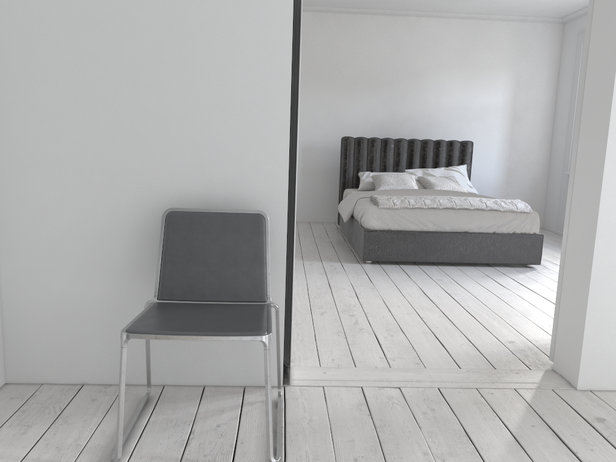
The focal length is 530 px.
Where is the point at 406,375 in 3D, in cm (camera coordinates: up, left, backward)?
(-69, -46, -251)

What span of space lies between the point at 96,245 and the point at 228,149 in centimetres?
68

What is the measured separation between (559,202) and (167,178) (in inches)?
243

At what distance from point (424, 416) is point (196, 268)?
1.08m

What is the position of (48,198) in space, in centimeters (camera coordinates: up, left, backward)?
(13, 106, -219)

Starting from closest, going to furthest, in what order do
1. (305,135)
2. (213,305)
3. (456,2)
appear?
(213,305)
(456,2)
(305,135)

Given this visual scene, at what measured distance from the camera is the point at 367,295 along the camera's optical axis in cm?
384

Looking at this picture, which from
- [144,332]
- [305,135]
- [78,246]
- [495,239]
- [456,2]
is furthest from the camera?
[305,135]

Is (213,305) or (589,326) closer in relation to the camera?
(213,305)

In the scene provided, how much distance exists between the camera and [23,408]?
2099 mm

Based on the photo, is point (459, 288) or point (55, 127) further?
point (459, 288)

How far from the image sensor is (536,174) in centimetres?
734

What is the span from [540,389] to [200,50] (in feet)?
6.85

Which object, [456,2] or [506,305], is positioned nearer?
[506,305]

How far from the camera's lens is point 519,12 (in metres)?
6.75

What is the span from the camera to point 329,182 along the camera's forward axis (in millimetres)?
7229

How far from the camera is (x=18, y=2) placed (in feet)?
6.76

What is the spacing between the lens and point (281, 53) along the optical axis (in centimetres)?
213

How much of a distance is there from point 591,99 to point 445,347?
4.65 ft

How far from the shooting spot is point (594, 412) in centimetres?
222

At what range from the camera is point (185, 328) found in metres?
1.73

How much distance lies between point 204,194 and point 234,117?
0.34 meters

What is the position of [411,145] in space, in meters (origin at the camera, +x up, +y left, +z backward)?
(1.04, -1.29, -6.69)
